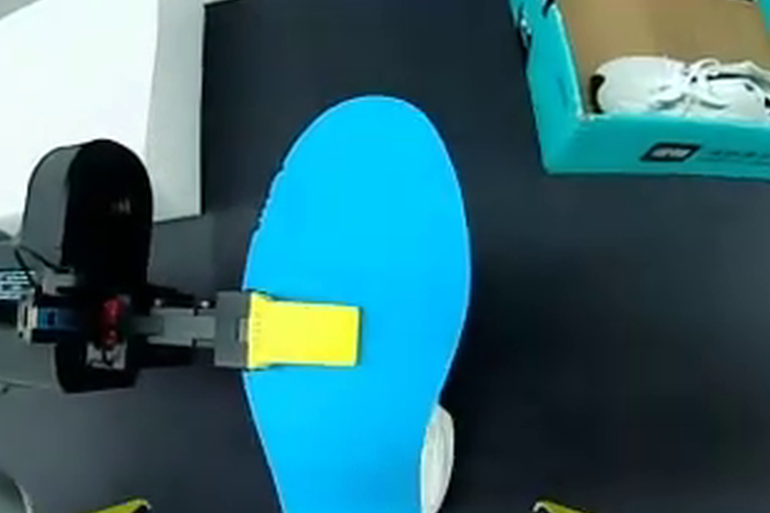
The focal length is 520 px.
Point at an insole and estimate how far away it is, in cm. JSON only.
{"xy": [365, 220], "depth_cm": 19.8}
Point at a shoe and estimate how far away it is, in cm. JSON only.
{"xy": [708, 88], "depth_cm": 41.1}
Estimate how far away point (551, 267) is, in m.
0.525
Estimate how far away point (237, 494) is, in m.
0.571
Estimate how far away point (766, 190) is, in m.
0.480
